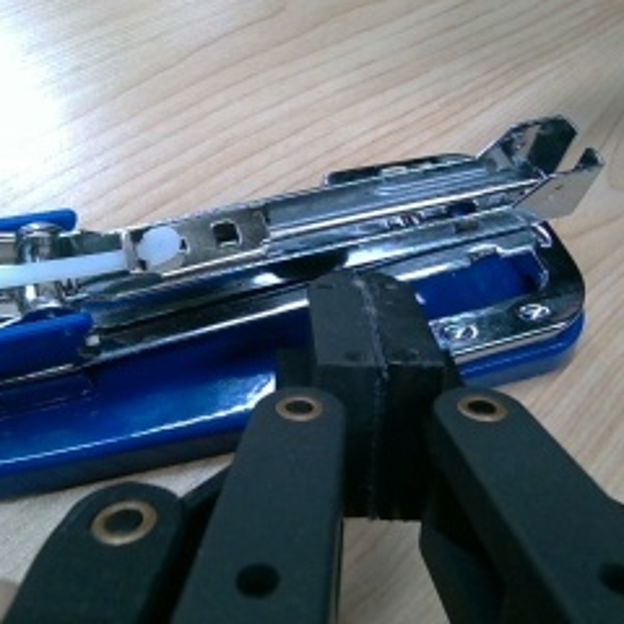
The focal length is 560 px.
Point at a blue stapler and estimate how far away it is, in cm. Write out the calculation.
Location: (94, 341)
Edges: (162, 222), (202, 455)
Span in the image = sqrt((202 - 162)**2 + (455 - 222)**2) = 236 px
Physical span ~ 4.3 cm
Depth = focal length * physical span / span in the image = 560 * 4.3 / 236 = 10.2 cm
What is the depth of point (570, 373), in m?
0.126
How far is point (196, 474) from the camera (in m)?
0.106
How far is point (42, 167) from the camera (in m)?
0.150
